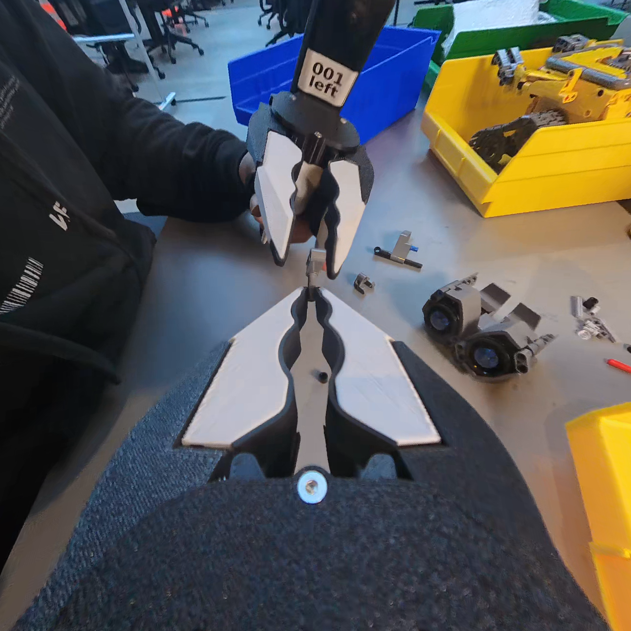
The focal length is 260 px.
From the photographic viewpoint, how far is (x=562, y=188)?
297 mm

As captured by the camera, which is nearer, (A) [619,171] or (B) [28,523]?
(B) [28,523]

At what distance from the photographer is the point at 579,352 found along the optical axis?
225 millimetres

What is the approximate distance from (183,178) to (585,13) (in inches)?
30.36

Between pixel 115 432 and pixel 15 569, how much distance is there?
85 millimetres

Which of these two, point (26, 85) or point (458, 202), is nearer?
point (26, 85)

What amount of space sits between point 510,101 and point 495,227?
230mm

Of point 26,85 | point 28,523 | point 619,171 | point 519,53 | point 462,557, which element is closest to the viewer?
point 462,557

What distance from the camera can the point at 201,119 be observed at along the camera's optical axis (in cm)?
221.6

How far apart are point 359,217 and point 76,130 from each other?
1.036 feet

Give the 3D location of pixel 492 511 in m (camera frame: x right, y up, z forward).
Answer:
(0.035, -0.038, 0.052)

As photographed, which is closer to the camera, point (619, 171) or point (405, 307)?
point (405, 307)

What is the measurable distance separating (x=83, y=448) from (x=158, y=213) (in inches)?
11.65

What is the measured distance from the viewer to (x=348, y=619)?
0.037m

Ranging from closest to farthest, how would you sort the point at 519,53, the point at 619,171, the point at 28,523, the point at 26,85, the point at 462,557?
the point at 462,557 → the point at 28,523 → the point at 26,85 → the point at 619,171 → the point at 519,53

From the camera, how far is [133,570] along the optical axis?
0.136ft

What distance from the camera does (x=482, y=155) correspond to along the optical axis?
36.9 cm

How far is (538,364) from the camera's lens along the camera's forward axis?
0.221 m

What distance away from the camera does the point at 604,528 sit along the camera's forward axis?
133 millimetres

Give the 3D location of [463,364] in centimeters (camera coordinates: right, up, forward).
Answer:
(12.0, -4.0, 21.5)

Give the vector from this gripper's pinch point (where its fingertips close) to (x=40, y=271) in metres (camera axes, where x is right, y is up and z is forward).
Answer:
(-0.190, 0.016, 0.031)

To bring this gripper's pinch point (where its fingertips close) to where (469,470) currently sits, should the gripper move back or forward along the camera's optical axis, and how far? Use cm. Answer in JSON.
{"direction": "back", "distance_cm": 9.5}

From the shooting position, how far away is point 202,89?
260.9cm

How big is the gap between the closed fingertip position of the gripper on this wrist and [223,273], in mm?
182

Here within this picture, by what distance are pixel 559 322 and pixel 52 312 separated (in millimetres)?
409

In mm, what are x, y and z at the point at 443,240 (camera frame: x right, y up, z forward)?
(149, 88, 309)

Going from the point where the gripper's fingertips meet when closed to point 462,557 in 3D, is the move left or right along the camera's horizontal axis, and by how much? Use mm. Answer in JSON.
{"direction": "right", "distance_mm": 24}
